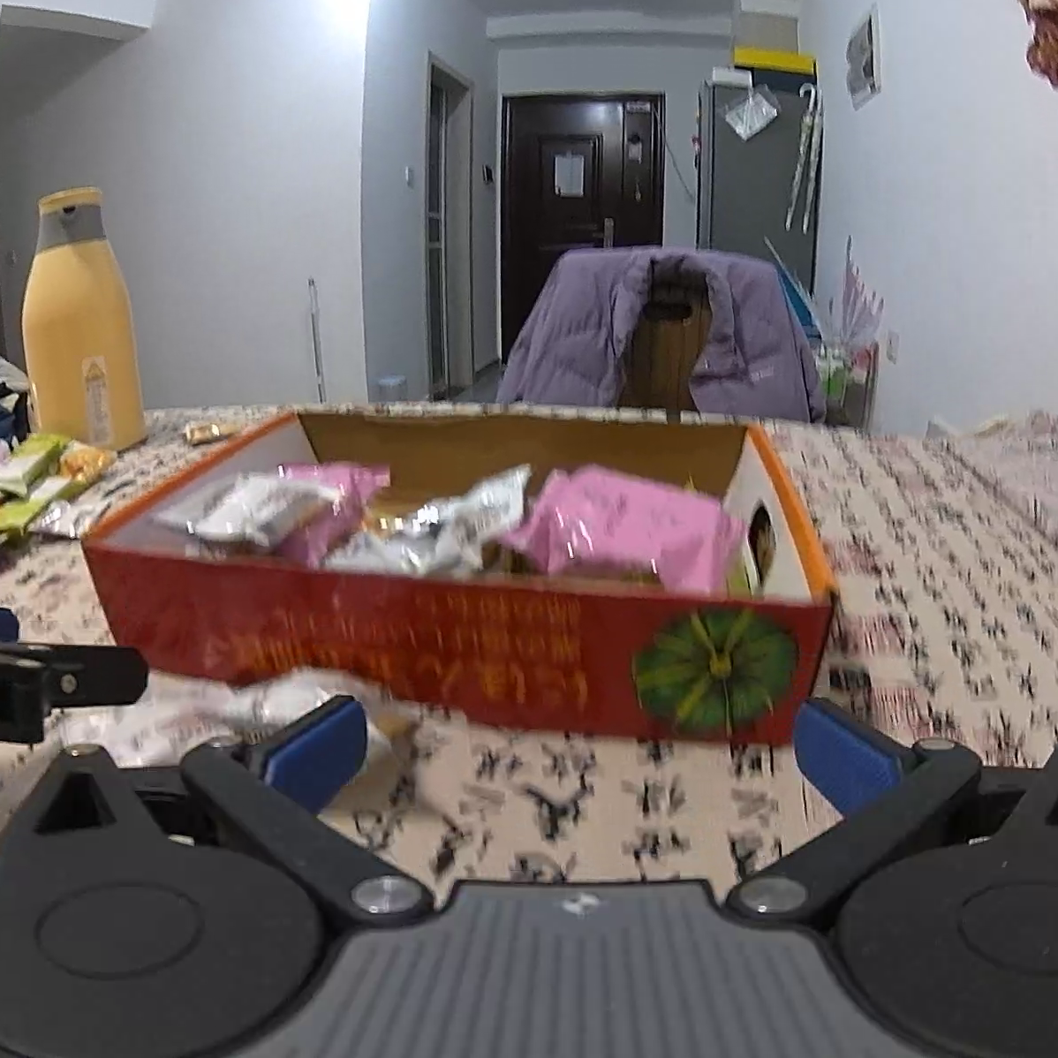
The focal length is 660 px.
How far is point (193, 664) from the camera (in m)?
0.26
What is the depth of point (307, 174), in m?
2.37
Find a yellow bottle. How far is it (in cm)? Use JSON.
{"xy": [78, 330], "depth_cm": 51.7}
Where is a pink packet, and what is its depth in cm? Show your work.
Position in the image: (593, 517)
Opposite edges: (530, 514), (739, 543)
Size in pixels = √((739 − 530)² + (543 − 514)²) = 211 px
True size ≈ 8.9 cm
Depth = focal length × true size / size in pixels = 660 × 8.9 / 211 = 27.8 cm
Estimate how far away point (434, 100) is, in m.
3.13
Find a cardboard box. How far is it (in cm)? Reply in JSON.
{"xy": [539, 653], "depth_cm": 23.2}
